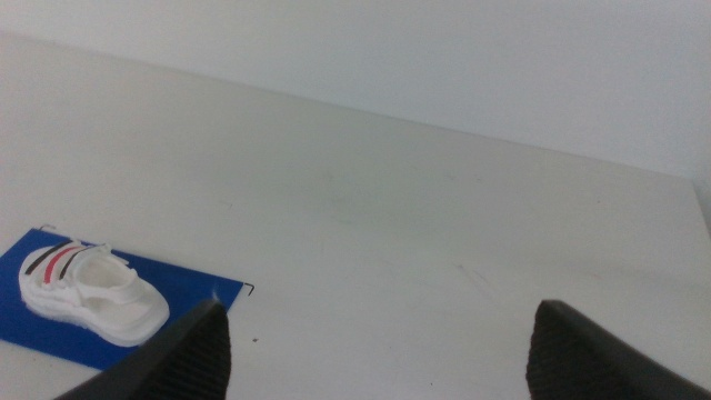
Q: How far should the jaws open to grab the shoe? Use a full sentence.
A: The shoe measures 57 mm across.
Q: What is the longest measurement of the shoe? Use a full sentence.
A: Taking its longest dimension, the shoe measures about 118 mm.
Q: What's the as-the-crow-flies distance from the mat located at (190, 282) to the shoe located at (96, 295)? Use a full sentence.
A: The shoe lies at a distance from the mat of about 74 mm.
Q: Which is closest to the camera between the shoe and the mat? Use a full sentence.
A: Comparing how far the shoe and the mat are from the camera, the nearer is the shoe.
